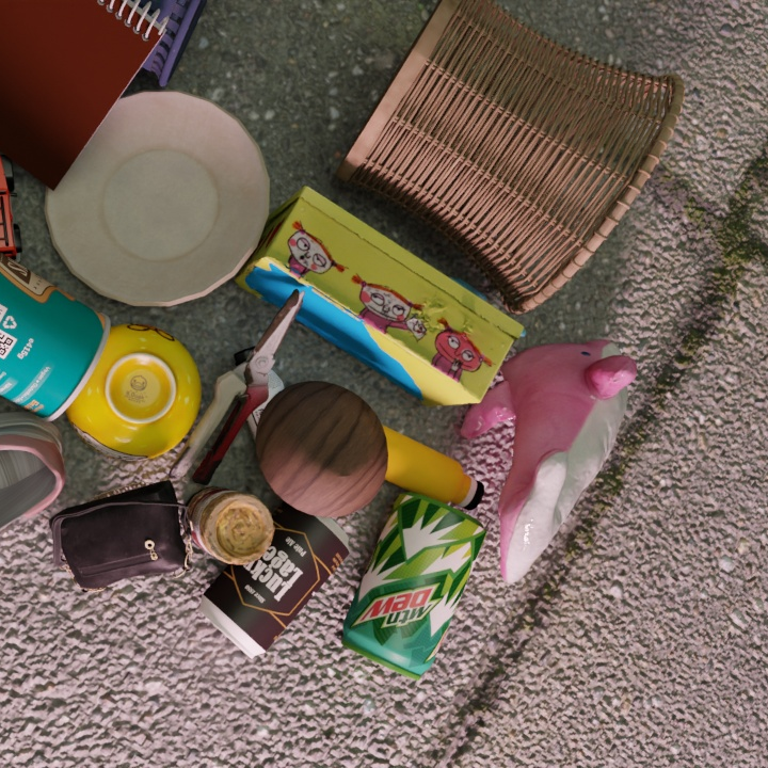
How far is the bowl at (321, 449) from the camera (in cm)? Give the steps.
Edges: (321, 381), (321, 516)
Actual span ≈ 11.2 cm
Span in the image = 516 − 381 = 135 px
Focal length ≈ 980 px
Depth = focal length × actual span ÷ span in the image = 980 × 11.2 ÷ 135 = 81.3 cm
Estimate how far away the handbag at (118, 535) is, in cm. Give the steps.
Edges: (55, 557), (184, 521)
Actual span ≈ 10.9 cm
Span in the image = √((184 − 55)² + (557 − 521)²) = 134 px
Depth = focal length × actual span ÷ span in the image = 980 × 10.9 ÷ 134 = 79.7 cm
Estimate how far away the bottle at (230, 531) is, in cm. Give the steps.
Edges: (189, 525), (274, 525)
Actual span ≈ 7.0 cm
Span in the image = 274 − 189 = 85 px
Depth = focal length × actual span ÷ span in the image = 980 × 7.0 ÷ 85 = 80.7 cm
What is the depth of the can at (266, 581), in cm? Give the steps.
Edges: (330, 518), (227, 638)
Actual span ≈ 13.2 cm
Span in the image = √((330 − 227)² + (638 − 518)²) = 158 px
Depth = focal length × actual span ÷ span in the image = 980 × 13.2 ÷ 158 = 81.9 cm
